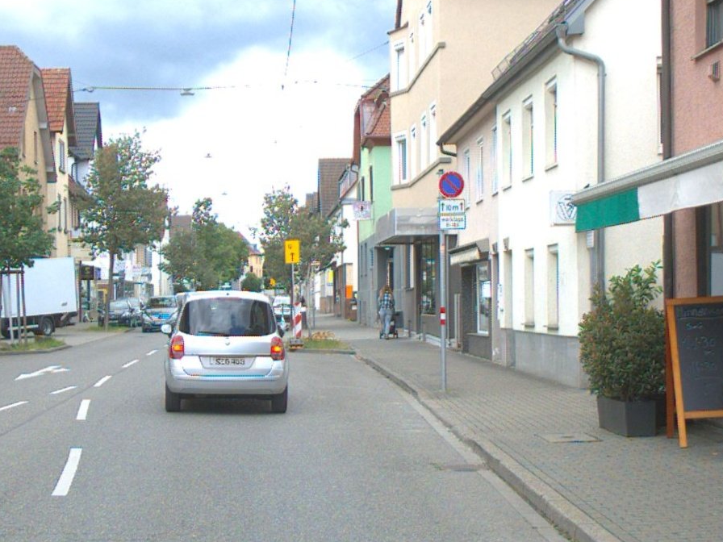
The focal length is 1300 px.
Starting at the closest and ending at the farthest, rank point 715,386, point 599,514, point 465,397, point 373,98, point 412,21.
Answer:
point 599,514 → point 715,386 → point 465,397 → point 412,21 → point 373,98

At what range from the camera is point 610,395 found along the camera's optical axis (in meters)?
14.1

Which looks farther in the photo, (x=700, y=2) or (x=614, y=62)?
(x=614, y=62)

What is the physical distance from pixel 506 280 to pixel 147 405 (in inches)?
393

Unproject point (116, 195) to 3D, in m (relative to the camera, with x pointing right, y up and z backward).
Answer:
(-11.47, 3.37, -60.67)

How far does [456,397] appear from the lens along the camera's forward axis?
1934 cm

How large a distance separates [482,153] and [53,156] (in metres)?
39.5

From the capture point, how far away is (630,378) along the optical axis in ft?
44.2

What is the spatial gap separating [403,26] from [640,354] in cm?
3308

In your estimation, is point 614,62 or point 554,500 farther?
point 614,62

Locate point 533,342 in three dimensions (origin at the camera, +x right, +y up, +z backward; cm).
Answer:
(307, -121, -2346)

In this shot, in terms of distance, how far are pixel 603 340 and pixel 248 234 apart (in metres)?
48.7

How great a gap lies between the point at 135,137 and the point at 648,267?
4511 cm

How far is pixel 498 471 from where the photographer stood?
1184 centimetres

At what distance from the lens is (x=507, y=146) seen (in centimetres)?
2594

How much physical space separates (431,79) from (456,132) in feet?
22.9

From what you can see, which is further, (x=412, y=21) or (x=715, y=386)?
(x=412, y=21)

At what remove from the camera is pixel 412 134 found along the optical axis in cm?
4274

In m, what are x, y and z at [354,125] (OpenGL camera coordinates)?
(-0.36, 6.91, -65.08)

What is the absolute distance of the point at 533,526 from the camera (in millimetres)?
8896

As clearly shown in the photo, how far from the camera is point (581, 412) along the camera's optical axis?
53.0 feet

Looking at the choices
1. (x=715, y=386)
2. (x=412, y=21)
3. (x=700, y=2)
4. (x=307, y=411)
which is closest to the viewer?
(x=715, y=386)

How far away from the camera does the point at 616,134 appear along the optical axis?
784 inches
